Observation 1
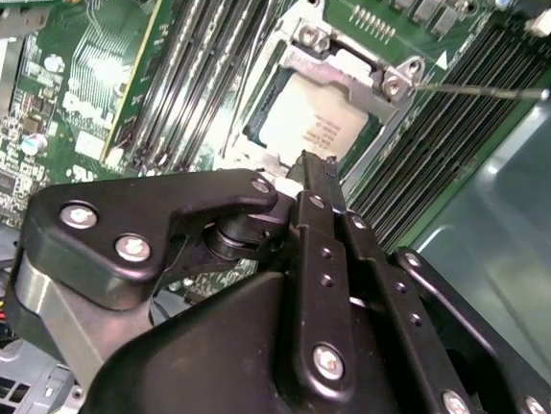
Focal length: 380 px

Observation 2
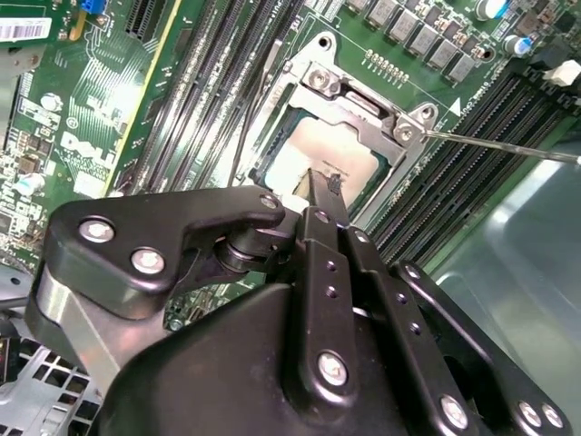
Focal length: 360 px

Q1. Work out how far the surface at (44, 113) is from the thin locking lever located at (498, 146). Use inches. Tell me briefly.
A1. About 7.5 in apart.

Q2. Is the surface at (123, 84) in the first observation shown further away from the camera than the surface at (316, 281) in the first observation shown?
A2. Yep.

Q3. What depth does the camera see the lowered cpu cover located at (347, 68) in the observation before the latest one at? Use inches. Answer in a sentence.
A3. The lowered cpu cover located at (347, 68) in the observation before the latest one sits about 6.5 in away.

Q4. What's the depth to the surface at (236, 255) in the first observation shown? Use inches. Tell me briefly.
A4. Around 4.3 in.

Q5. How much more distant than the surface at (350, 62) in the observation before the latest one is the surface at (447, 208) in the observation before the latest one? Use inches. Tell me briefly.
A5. Close to 1.8 in.

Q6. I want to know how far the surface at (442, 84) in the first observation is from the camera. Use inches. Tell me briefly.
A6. Maybe 7.0 in.

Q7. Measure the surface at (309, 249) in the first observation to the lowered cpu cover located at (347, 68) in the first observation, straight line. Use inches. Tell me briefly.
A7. 4.1 in or so.

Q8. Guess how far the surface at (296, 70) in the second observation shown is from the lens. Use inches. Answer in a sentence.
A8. It's about 6.0 in away.

